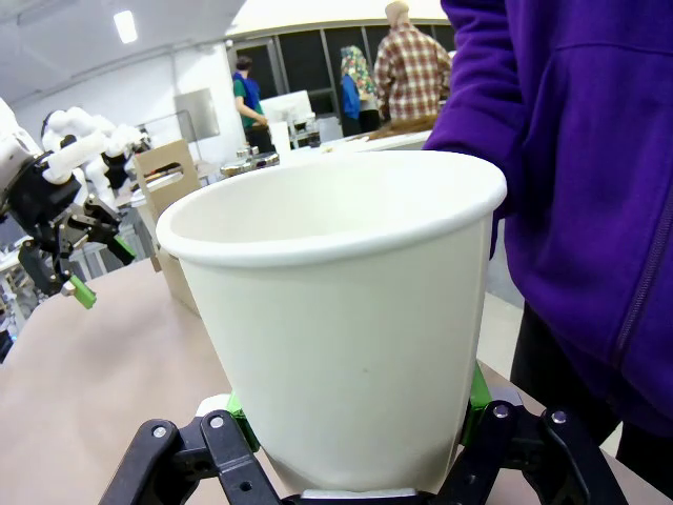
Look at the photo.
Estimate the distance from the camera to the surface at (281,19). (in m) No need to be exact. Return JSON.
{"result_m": 5.1}
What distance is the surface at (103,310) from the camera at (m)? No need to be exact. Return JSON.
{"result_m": 0.6}
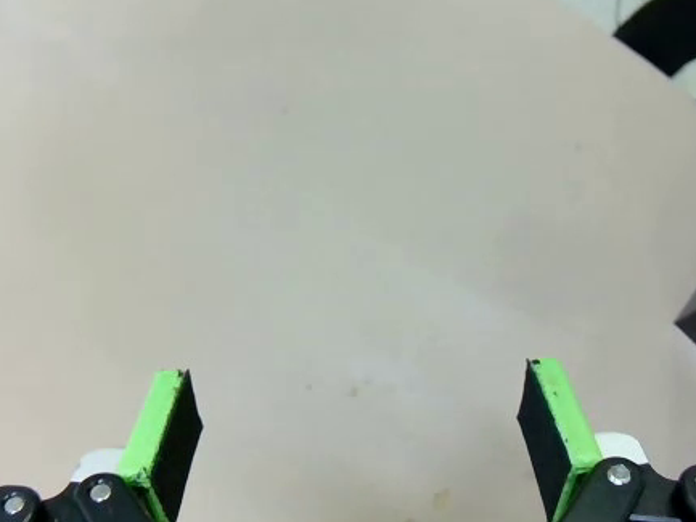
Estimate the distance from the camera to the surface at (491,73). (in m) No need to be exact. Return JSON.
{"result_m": 0.4}
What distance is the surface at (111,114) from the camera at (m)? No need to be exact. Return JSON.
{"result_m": 0.4}
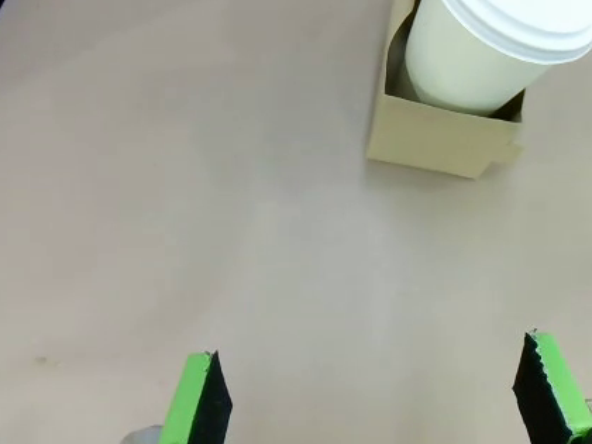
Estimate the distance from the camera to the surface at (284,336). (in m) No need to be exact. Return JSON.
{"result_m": 0.3}
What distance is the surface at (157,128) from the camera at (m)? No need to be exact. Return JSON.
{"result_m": 0.4}
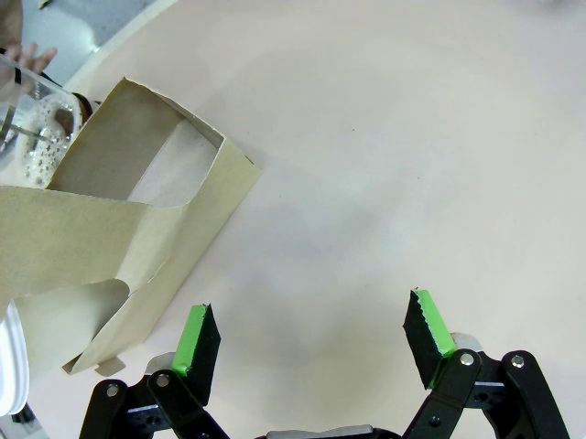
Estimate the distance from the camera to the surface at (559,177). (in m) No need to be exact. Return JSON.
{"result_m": 0.2}
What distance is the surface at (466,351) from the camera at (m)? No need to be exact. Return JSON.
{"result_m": 0.1}
